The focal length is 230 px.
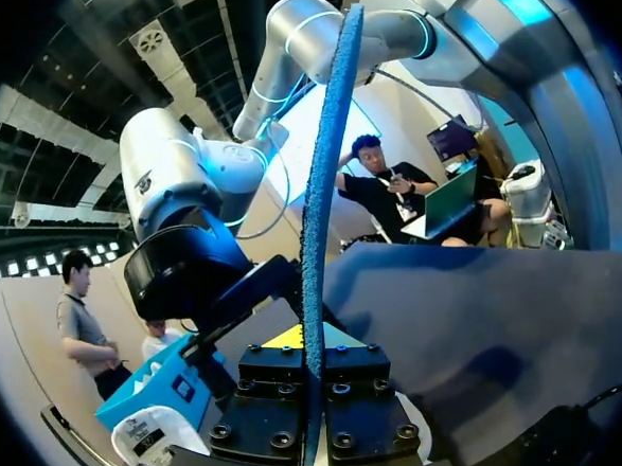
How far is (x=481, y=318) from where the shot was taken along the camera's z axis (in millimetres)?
194

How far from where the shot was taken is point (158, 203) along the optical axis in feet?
0.510

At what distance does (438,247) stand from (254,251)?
2.032 meters

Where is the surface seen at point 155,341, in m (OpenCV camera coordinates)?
(-1.237, 0.846, 1.300)

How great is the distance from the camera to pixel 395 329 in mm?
297

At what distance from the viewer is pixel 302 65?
0.930 ft

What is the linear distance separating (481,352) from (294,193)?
6.404ft

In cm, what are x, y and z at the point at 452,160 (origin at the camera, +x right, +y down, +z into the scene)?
(159.1, -82.8, 206.3)

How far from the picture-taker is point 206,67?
131.49 inches

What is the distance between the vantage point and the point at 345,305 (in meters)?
0.487

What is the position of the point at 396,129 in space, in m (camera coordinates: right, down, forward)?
(0.952, -1.160, 2.188)

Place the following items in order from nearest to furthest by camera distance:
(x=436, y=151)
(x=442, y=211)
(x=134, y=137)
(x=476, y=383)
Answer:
(x=476, y=383), (x=134, y=137), (x=442, y=211), (x=436, y=151)

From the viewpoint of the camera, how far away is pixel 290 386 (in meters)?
0.064

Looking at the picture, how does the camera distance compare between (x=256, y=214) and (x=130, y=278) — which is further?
(x=256, y=214)

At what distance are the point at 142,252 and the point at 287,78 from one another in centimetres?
43.5

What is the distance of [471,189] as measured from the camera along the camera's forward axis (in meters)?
0.846

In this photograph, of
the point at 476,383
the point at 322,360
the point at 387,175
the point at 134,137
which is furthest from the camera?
the point at 387,175

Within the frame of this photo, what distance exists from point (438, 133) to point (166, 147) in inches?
100.63

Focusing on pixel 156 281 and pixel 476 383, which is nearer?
pixel 156 281

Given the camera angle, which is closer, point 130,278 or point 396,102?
point 130,278

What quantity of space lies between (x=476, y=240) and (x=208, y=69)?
207.40 inches

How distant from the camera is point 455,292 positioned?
0.273 metres

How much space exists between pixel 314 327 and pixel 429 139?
8.896 ft
